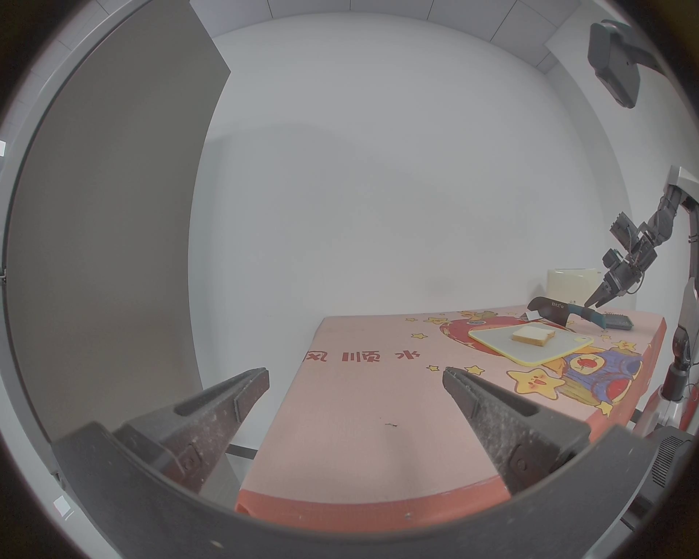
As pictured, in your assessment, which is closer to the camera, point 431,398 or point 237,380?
point 237,380

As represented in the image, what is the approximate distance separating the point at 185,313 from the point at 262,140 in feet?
2.295

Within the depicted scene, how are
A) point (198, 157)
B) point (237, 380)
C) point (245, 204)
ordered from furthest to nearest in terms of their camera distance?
1. point (245, 204)
2. point (198, 157)
3. point (237, 380)

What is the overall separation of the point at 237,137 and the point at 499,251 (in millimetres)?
1211

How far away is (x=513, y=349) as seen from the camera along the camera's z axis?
0.281 metres

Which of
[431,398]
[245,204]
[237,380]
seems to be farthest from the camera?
[245,204]

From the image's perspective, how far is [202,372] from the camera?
633mm

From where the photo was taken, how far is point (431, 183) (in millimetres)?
657

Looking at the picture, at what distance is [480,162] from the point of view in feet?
2.167

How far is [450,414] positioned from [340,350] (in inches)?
9.01

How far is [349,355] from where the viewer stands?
32.5 cm

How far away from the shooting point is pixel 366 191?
2.126 ft

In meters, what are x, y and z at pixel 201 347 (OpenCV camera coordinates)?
(-0.620, 0.278, 0.631)

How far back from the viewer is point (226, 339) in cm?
63.5

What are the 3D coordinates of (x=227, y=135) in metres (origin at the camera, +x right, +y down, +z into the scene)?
(-0.549, -0.635, 0.616)

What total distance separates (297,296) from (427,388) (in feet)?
1.714

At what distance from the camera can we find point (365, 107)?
638mm

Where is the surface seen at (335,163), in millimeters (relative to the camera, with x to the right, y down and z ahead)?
(-65, -432, 641)

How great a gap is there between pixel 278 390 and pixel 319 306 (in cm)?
37.8

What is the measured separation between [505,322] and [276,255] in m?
0.767

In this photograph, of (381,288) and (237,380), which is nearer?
(237,380)

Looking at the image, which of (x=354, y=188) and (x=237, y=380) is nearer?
(x=237, y=380)

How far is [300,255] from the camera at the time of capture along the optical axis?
0.643 metres
